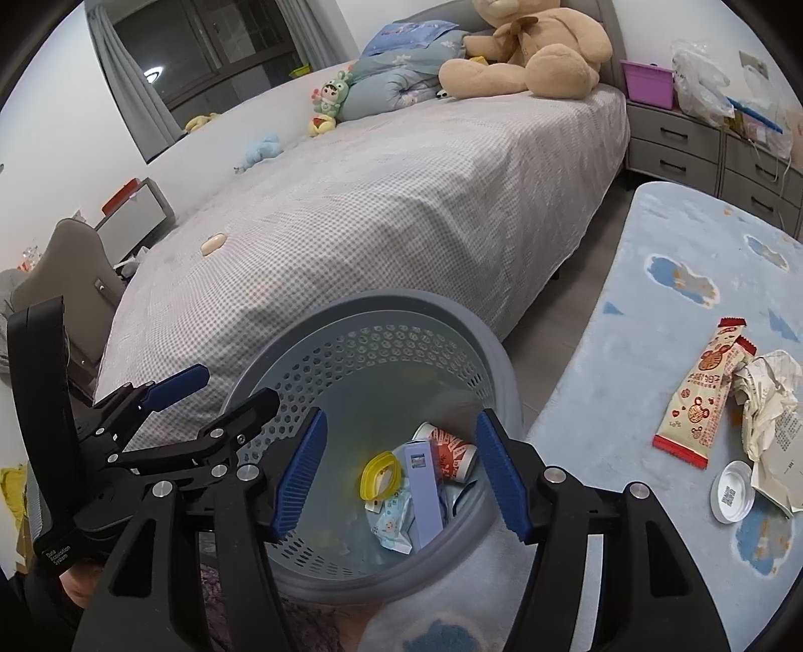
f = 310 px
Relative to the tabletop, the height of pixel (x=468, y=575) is 0 centimetres.
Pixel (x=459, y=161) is 3 centimetres above the tabletop.
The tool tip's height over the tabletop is 7 centimetres.
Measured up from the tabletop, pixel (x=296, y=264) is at 3 centimetres.
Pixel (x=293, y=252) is 4 centimetres above the tabletop.
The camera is 19 centimetres above the tabletop.
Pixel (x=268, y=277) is 3 centimetres above the tabletop.
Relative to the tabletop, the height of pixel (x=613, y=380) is 0 centimetres.
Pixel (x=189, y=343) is 4 centimetres above the tabletop.
